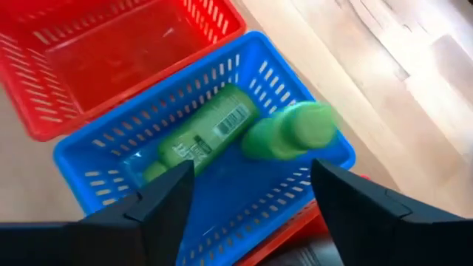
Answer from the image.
What would the camera-frame (x right, y down, z forward) coordinates of the green bottle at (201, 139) be, in millimeters, if you shifted the origin to the gripper's fingertips?
-36, -13, 66

